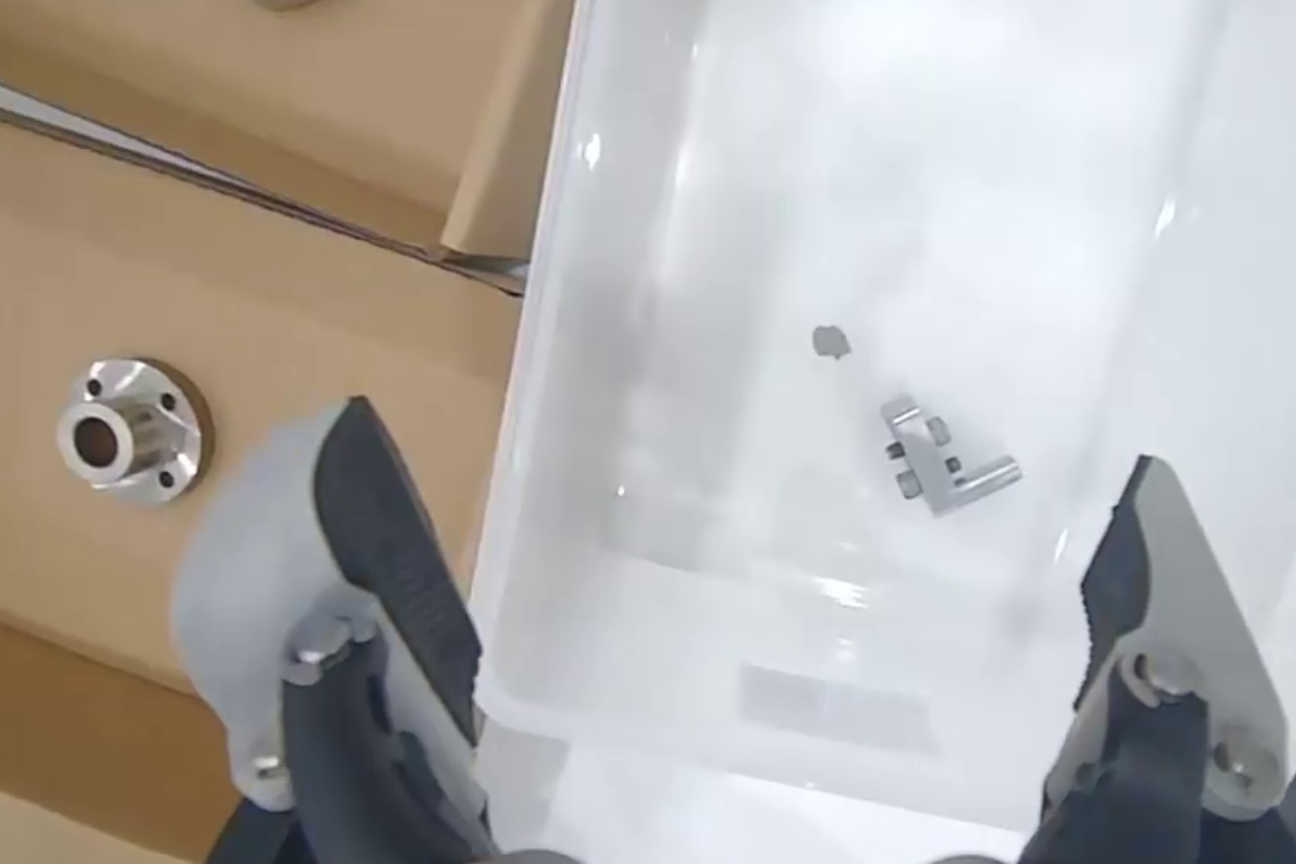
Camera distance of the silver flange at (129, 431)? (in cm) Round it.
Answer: Around 26 cm.
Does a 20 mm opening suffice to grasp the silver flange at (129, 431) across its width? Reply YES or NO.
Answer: NO.
